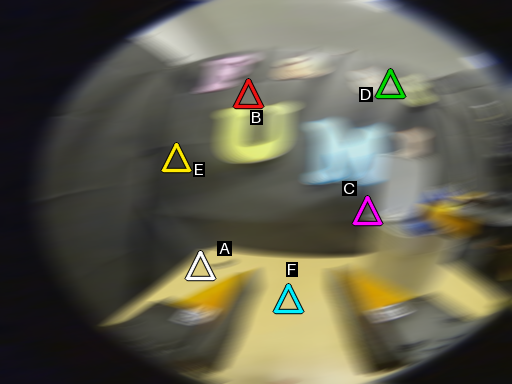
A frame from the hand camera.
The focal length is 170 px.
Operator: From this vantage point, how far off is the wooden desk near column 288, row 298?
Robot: 17.6in
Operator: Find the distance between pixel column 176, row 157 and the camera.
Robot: 34.6in
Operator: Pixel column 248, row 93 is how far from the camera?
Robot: 30.0in
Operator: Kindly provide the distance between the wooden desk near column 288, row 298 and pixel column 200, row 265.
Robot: 17.2in
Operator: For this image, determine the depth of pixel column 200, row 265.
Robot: 27.4in
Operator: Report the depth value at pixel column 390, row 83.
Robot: 21.9in
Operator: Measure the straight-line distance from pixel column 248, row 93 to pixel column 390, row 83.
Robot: 32.6in
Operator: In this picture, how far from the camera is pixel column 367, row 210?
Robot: 25.2in
